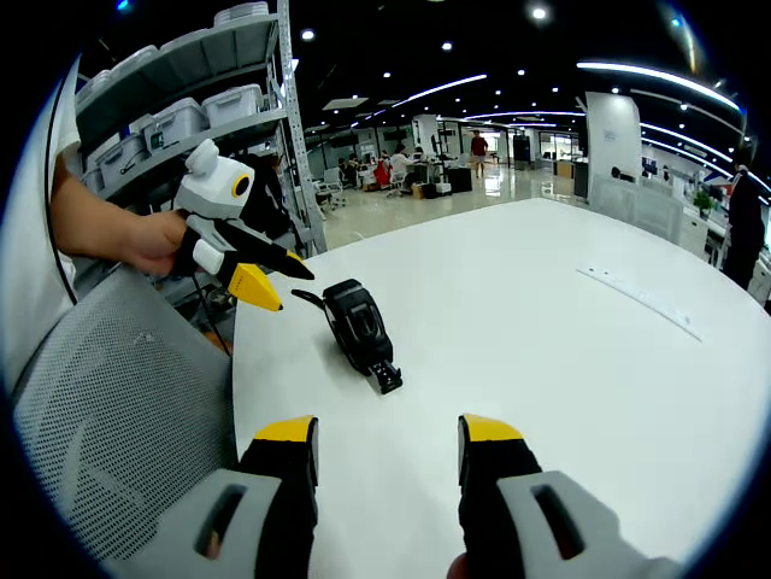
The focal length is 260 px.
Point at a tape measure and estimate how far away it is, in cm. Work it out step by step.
Position in the image: (359, 325)
Endpoints: (327, 288), (402, 379)
Size in pixels = √((402 - 327)² + (379 - 288)²) = 118 px
Physical size ≈ 11.8 cm
Depth = focal length × physical size / size in pixels = 260 × 11.8 / 118 = 26.0 cm
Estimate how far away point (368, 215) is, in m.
3.833
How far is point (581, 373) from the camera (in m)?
0.205
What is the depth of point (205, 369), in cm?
24.9
